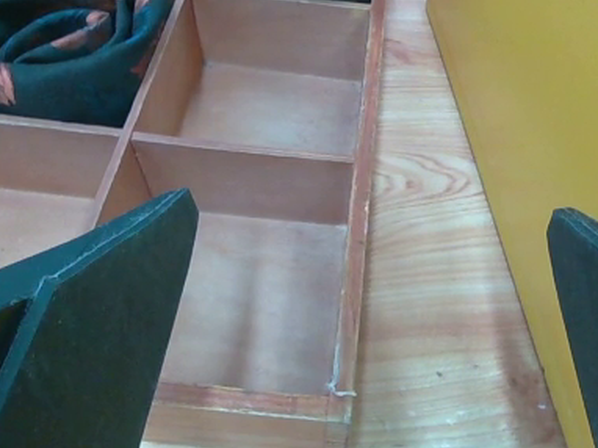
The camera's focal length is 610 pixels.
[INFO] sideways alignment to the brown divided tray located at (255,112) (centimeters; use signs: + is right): -5.7
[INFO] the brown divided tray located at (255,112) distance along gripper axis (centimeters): 11.1
